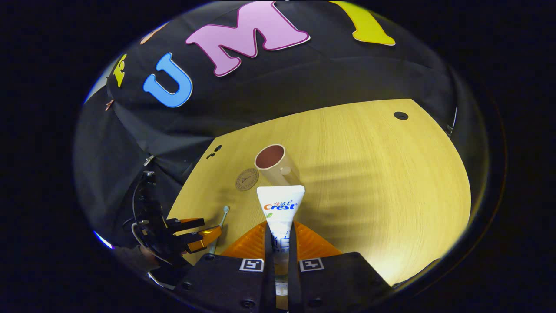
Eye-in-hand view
Q: Report the point-to-point distance between pixel <282, 91> and pixel <230, 193>. Report lengths in centimetres. No need to be exact. Tell me briefly.
A: ~46 centimeters
Q: How far from the camera would you say pixel <230, 193> is? Report lengths in centimetres. No need to be exact. Tell me briefly.
A: It's 43 centimeters away.
Q: camera to pixel <391, 132> distance pls
Report lengths in centimetres. No need to be exact. Tell me briefly.
A: Roughly 30 centimeters.
Q: i need the depth for pixel <186, 213>
Report lengths in centimetres. No need to be exact. Tell me briefly.
A: It's about 46 centimeters away.
Q: Please report the distance between the lens and pixel <375, 97>. Report lengths in centimetres. No need to be exact. Tell me briefly.
A: Somewhere near 40 centimeters.
Q: How far away from the viewer does pixel <314, 97> sit? Report lengths in centimetres. No need to be exact. Tell me briefly.
A: I'd estimate 48 centimeters.
